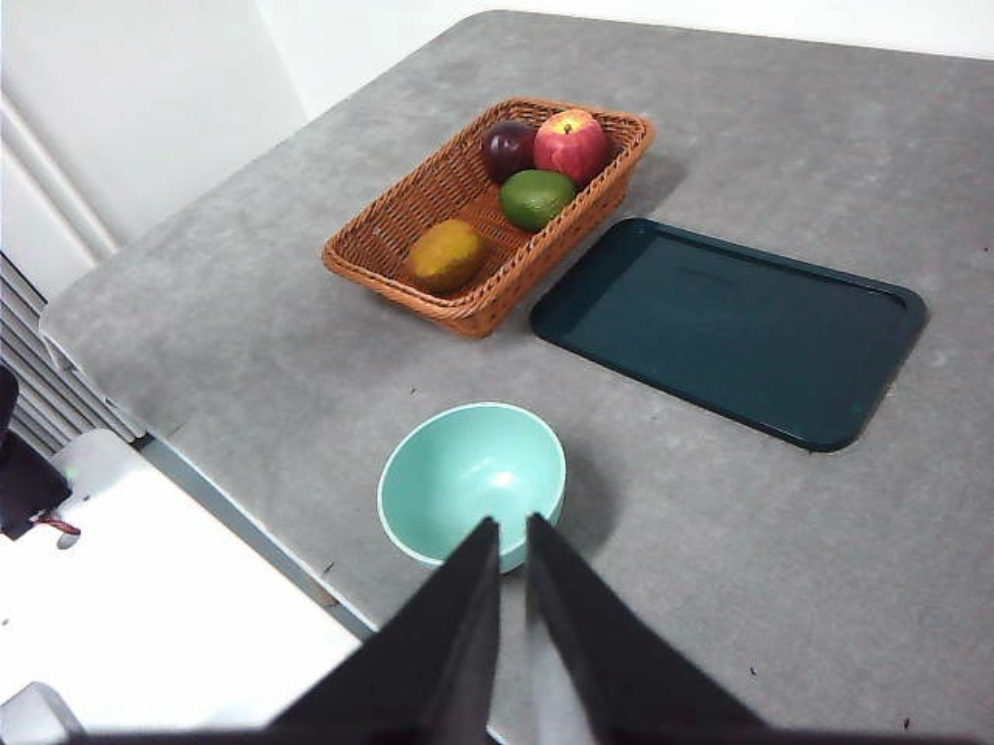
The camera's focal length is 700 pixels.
Q1. Work out how far the dark tray is from the camera's viewpoint.
A1. Around 51.4 centimetres

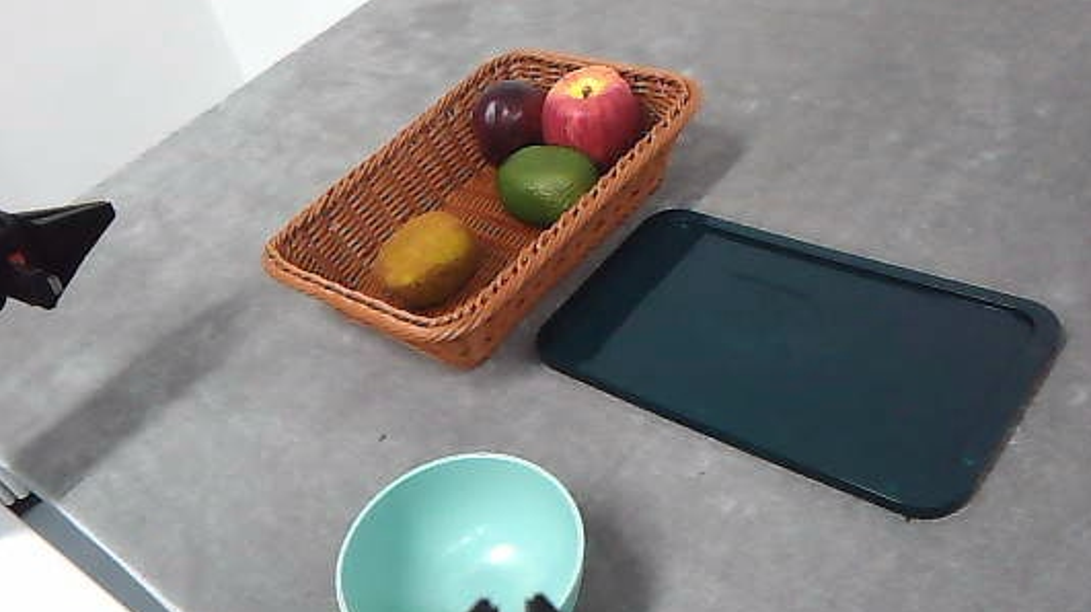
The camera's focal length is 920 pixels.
Q2. Work out how far the teal bowl is from the camera's viewpoint.
A2. Around 48.6 centimetres

